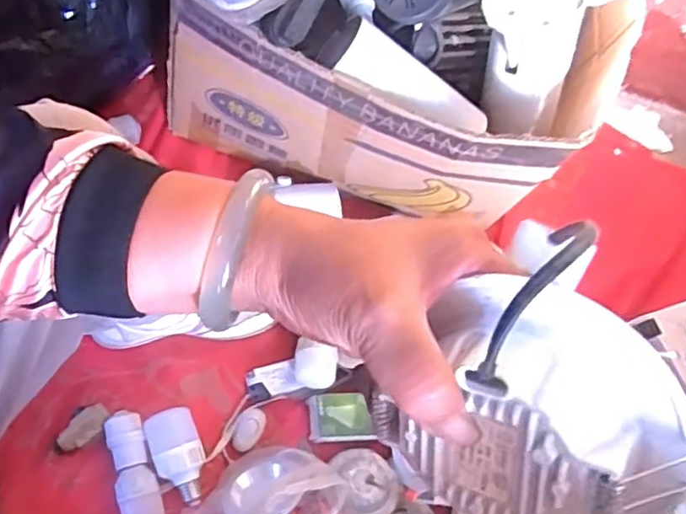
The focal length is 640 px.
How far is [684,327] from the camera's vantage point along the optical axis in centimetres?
77.2

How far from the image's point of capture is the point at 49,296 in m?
0.28

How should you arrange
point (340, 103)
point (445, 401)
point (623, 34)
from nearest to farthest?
point (445, 401) → point (340, 103) → point (623, 34)

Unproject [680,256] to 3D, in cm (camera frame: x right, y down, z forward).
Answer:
(43.0, 0.0, 96.0)

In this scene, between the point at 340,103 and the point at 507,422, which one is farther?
the point at 340,103

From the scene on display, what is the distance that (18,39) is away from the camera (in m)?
0.71

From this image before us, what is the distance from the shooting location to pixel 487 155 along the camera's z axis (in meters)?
0.67

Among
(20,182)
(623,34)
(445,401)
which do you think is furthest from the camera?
(623,34)

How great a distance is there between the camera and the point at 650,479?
233 mm

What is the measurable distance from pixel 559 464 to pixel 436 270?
0.07 m

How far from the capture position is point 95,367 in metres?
0.75

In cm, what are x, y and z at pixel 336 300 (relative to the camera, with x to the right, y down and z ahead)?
(-0.4, 1.6, 23.5)

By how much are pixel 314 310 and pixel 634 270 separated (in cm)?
78.0

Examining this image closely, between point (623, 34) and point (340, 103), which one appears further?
point (623, 34)

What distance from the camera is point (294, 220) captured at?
0.27 metres

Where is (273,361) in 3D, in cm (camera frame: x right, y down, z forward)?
(-8.9, 12.8, 78.1)

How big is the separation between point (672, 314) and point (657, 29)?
0.38m

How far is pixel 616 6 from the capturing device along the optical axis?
725 mm

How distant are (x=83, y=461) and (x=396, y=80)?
55.1 centimetres

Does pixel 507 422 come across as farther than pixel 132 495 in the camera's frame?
No

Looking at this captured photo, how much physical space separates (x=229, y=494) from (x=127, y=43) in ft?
1.85

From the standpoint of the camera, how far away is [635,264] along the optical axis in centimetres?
93.6

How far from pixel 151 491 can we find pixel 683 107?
896 millimetres
